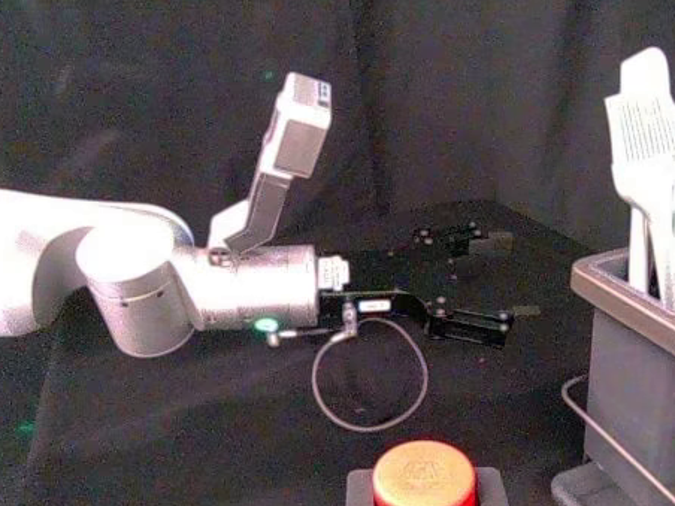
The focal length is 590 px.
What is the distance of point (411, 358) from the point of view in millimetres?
537

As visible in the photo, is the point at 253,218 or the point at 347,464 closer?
the point at 253,218

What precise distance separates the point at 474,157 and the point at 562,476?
0.618 metres

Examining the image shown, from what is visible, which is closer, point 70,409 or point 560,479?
point 560,479

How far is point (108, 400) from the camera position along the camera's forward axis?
53.9 centimetres

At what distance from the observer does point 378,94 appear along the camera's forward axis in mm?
836

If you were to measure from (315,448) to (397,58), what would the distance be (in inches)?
22.48

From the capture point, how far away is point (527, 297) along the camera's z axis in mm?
622

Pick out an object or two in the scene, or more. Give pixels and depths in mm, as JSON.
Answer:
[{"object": "red cap", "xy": [424, 503], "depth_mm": 128}]

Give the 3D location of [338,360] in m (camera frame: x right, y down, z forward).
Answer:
(0.001, 0.101, 0.548)

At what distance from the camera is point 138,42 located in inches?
29.53

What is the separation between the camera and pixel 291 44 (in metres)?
0.784

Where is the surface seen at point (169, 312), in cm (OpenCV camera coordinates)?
(-11.2, 4.0, 40.3)

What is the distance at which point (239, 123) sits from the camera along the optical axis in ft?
2.666

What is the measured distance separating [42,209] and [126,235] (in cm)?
6.9

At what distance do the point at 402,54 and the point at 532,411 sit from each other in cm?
54.8

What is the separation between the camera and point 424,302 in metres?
0.400

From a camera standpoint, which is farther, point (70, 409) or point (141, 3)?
point (141, 3)
